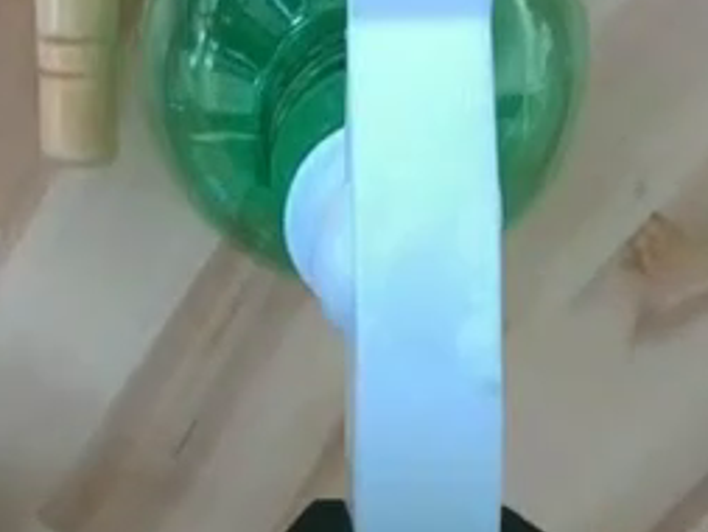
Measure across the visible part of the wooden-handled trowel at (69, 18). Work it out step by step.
Real size ≈ 1.8 cm
Endpoints: (34, 18), (118, 18)
Apparent size = 118 − 34 = 84 px
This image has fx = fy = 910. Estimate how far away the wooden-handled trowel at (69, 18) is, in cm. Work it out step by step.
Depth = focal length × real size ÷ apparent size = 910 × 1.8 ÷ 84 = 19.5 cm
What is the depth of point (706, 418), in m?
0.28
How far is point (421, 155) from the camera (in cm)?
8.8
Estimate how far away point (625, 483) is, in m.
0.29
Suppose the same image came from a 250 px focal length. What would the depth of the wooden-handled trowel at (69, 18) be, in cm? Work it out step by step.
Depth = focal length × real size ÷ apparent size = 250 × 1.8 ÷ 84 = 5.4 cm
